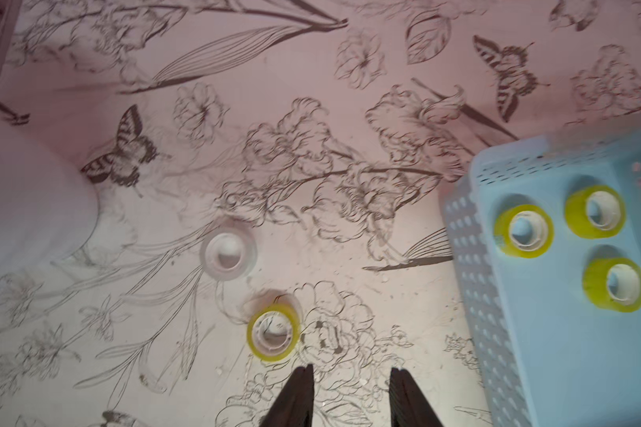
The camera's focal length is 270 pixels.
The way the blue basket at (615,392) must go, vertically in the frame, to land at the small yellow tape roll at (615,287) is up.
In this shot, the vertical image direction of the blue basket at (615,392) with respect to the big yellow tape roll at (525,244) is down.
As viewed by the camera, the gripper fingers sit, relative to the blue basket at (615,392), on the left.
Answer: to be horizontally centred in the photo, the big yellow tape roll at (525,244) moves left.
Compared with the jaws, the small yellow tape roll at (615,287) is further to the right in the image.
